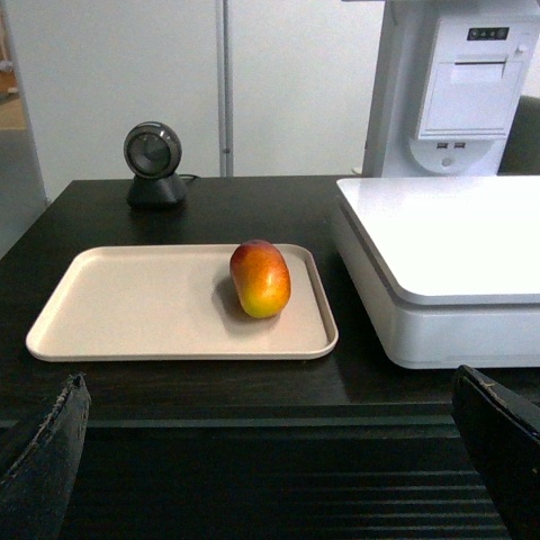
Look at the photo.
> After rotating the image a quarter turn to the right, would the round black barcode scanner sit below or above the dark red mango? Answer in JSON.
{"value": "above"}
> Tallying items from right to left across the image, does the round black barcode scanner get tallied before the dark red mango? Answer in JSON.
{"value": "no"}
